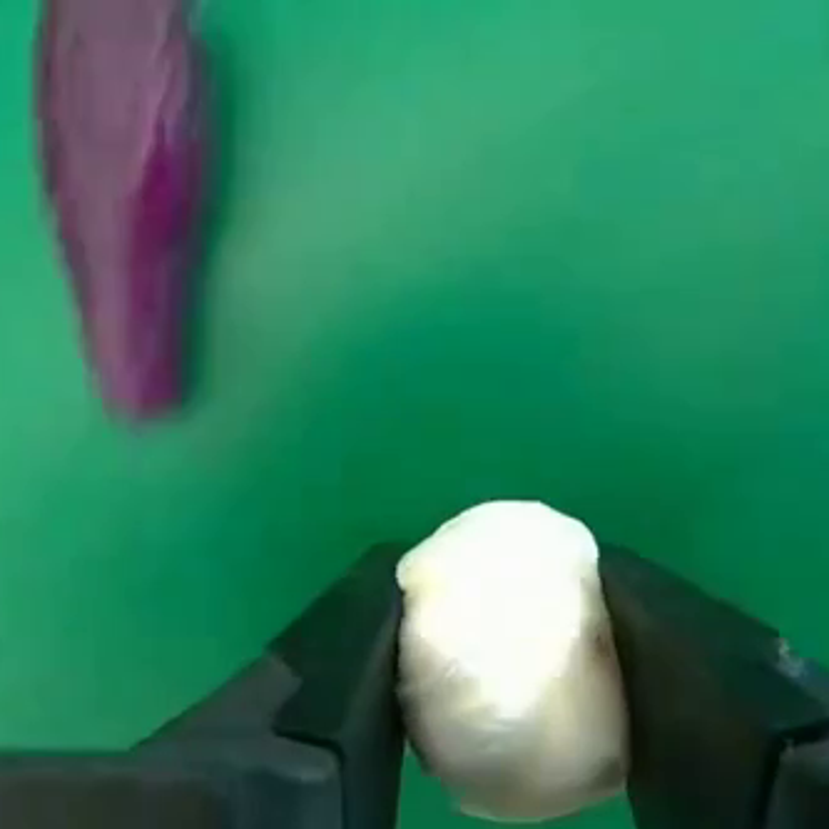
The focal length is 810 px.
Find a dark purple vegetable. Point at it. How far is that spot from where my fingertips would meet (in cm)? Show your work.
Where the fingertips would meet: at (502, 597), depth ≈ 11.0 cm
Dark purple vegetable: at (123, 202), depth ≈ 10.3 cm
Forward = object depth - fingertip depth = 10.3 - 11.0 = -0.7 cm
Right of the fingertips ≈ -4.9 cm
Down from the fingertips ≈ -5.1 cm
Distance = sqrt(forward^2 + right^2 + down^2) = sqrt((-0.7)^2 + (-4.9)^2 + (-5.1)^2) = 7.1 cm
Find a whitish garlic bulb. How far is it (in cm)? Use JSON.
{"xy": [511, 660], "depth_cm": 8.7}
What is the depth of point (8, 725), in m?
0.127
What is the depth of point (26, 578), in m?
0.124
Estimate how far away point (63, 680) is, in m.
0.126
